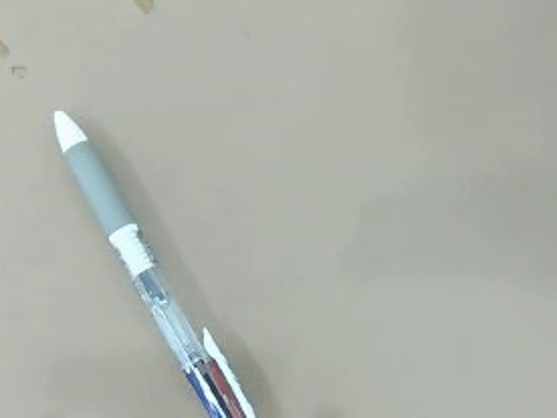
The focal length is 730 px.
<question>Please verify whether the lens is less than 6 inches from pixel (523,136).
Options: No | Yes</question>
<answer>No</answer>
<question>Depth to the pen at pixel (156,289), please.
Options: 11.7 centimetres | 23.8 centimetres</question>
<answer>23.8 centimetres</answer>
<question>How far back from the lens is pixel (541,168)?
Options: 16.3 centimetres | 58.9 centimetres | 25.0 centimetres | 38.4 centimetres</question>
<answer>25.0 centimetres</answer>
